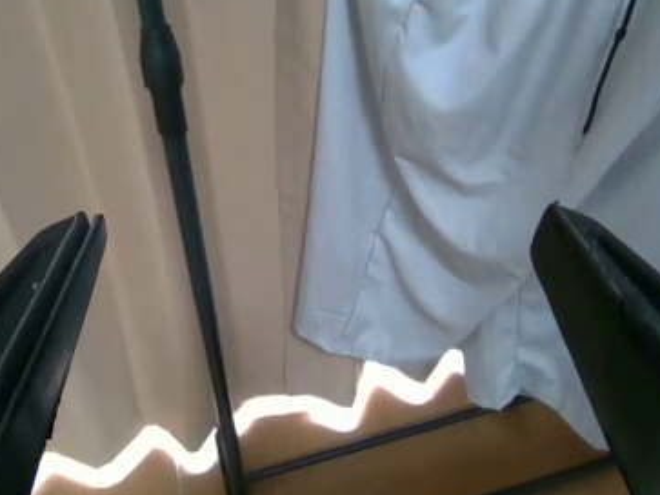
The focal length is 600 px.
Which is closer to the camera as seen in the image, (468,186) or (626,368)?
(626,368)

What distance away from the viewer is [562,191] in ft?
2.16

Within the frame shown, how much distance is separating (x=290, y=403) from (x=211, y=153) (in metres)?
0.59

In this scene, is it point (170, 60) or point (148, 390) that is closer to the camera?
point (170, 60)

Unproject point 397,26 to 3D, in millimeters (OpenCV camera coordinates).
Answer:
(68, -226, 621)

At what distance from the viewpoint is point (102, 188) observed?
30.58 inches

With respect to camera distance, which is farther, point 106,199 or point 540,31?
point 106,199

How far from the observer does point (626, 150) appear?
617 millimetres

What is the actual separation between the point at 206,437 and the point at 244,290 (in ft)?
1.17

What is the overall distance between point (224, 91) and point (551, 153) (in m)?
0.40

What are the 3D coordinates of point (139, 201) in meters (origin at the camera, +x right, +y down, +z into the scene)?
(-0.256, -0.062, 0.780)

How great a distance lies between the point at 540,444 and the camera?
115.1 centimetres

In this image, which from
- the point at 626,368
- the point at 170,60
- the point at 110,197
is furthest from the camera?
the point at 110,197

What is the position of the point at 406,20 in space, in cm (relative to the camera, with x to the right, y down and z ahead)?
(7.6, -22.8, 61.2)

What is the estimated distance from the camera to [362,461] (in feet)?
3.67

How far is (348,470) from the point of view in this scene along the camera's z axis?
1.10 m

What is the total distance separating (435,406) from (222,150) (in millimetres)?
694

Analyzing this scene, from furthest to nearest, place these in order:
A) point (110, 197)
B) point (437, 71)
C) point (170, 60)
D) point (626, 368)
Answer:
1. point (110, 197)
2. point (437, 71)
3. point (170, 60)
4. point (626, 368)

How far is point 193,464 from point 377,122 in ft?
2.55

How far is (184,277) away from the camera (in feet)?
2.94

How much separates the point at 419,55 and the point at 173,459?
0.92 meters

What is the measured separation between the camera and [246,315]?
1055mm

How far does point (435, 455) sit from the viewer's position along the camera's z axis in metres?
1.13
